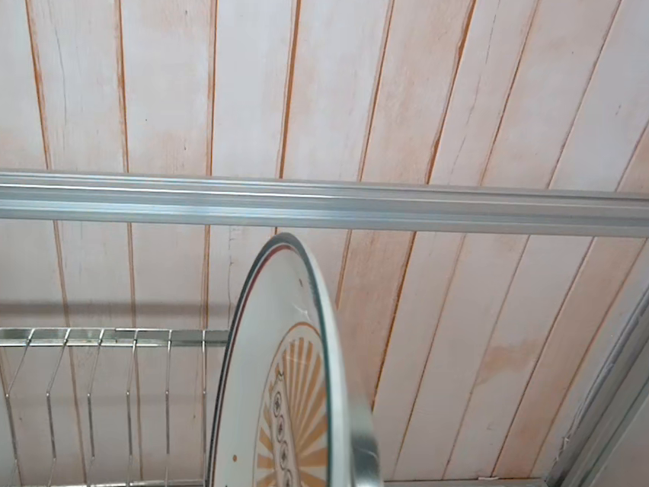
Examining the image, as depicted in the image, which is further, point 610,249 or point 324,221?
point 610,249

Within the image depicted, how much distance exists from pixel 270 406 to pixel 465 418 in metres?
0.48

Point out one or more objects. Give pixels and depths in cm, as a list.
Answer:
- sunburst plate [288,480]: 22.8 cm

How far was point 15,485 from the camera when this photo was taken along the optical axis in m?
0.57

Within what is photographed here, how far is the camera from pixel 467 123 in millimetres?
489

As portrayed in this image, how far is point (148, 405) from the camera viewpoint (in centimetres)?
56.7

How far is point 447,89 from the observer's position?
1.542 ft

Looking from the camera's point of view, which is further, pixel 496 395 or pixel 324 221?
pixel 496 395

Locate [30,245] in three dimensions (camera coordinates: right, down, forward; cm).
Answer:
(-28.3, 0.2, 45.2)

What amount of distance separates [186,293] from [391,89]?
27.0 centimetres

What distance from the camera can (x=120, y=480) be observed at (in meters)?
0.61

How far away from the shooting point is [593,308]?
0.62 meters

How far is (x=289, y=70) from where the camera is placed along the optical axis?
43.4 centimetres

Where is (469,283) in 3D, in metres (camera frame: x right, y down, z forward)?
(0.149, 0.041, 0.576)

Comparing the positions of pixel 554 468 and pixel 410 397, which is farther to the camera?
pixel 554 468

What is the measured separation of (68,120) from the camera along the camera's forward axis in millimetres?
411

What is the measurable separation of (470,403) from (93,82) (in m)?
0.55

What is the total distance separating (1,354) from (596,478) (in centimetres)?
74.0
